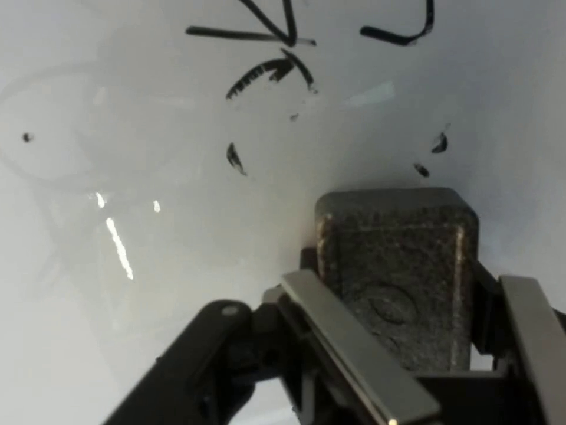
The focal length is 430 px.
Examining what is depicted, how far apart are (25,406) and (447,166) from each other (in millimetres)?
189

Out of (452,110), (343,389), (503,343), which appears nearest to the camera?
(343,389)

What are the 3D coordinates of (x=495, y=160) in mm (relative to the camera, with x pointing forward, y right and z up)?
(165, 83, 20)

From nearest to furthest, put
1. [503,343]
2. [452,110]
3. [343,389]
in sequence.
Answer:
[343,389] < [503,343] < [452,110]

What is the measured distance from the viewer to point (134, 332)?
0.170m

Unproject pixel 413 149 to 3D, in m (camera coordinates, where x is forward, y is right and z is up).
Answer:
(0.160, 0.049, 0.024)

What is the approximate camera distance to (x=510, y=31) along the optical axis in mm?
151

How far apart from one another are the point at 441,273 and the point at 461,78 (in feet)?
0.237

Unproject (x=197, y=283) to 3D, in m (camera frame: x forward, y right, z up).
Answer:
(0.166, -0.032, -0.027)

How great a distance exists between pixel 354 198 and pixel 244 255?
48 millimetres

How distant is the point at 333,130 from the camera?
15.4 centimetres

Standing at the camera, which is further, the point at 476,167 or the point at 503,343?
the point at 476,167

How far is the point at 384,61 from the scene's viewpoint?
0.489 feet

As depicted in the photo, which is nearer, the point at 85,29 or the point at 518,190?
the point at 85,29

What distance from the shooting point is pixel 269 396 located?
18.8cm

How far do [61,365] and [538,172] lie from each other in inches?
7.95

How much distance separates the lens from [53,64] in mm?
139

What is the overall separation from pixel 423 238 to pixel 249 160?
0.214 feet

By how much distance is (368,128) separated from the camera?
0.510 ft

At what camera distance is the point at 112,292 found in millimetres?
164

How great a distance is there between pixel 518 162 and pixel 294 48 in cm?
9.8

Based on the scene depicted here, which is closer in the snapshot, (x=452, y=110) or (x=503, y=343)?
(x=503, y=343)

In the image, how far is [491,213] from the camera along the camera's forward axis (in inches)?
6.75
